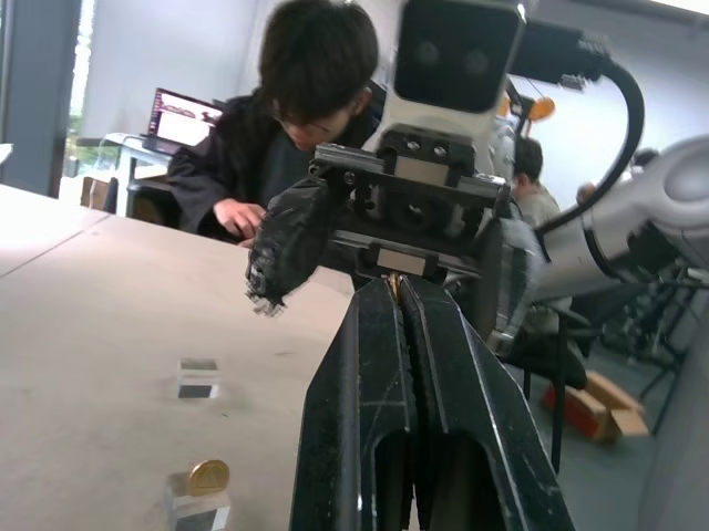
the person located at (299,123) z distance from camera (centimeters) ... 87.1
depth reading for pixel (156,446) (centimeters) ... 27.1
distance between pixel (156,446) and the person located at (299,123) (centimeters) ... 72.2
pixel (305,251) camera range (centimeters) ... 14.2
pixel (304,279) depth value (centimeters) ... 14.9
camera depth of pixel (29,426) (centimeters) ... 25.8
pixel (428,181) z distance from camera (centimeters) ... 16.0
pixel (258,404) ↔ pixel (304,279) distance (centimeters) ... 22.4
